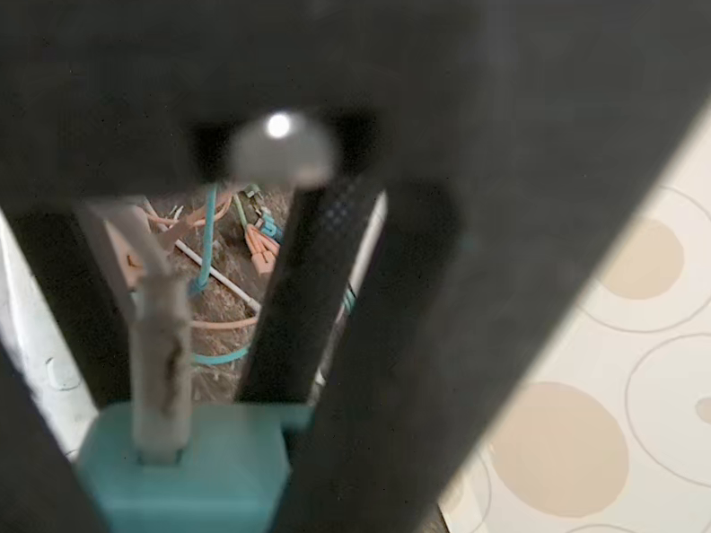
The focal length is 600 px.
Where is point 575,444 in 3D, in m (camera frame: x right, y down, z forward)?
(0.170, 0.136, 0.537)

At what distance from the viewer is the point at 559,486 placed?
544 millimetres

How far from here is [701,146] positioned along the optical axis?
488mm

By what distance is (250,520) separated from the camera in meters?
0.063

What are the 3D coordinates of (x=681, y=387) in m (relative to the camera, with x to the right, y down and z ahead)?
(0.229, 0.084, 0.502)

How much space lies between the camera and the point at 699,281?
1.617 ft

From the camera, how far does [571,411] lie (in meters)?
0.537

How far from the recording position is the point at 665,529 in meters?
0.511

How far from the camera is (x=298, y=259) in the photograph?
0.290 feet

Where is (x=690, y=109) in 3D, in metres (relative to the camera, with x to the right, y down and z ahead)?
(0.017, -0.008, 0.036)

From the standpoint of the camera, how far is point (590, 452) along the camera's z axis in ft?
1.745

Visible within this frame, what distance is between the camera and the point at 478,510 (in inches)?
22.73
